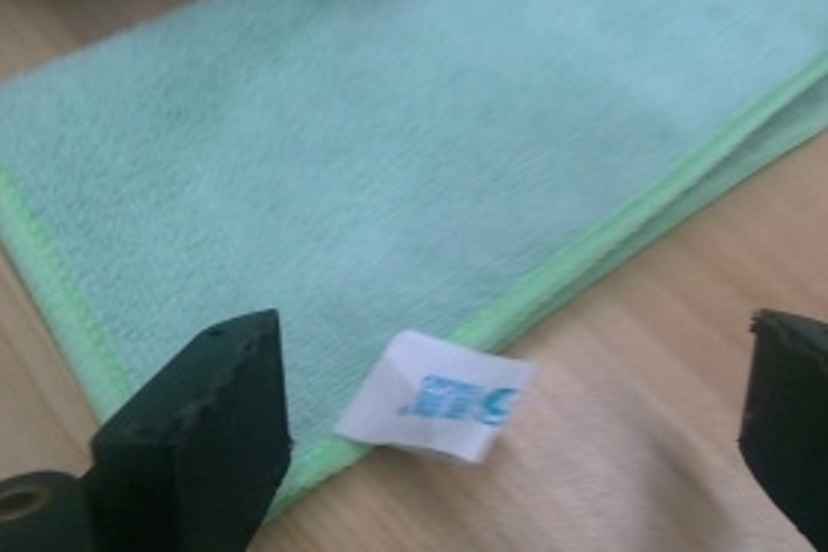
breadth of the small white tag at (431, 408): 19mm.
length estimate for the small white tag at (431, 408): 27mm.
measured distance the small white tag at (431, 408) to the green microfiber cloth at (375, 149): 73mm.
